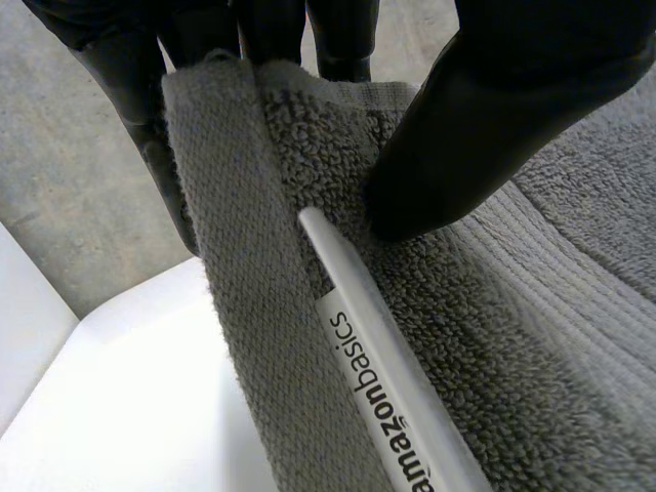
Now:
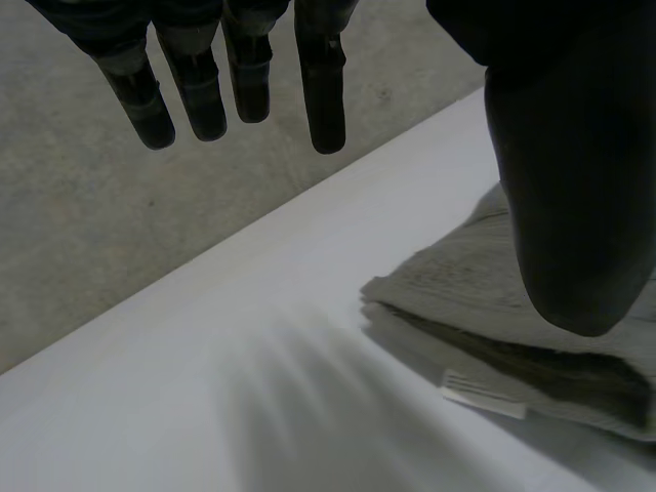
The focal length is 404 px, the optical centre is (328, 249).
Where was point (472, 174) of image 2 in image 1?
out of view
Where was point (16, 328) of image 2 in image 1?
[147, 244]
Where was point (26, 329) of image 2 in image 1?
[155, 246]
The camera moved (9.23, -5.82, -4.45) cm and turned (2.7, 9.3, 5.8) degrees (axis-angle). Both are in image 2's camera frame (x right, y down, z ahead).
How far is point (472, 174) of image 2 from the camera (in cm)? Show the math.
Match in image 1: out of view, so can't triangulate
Depth by eye ≈ 45.1 cm
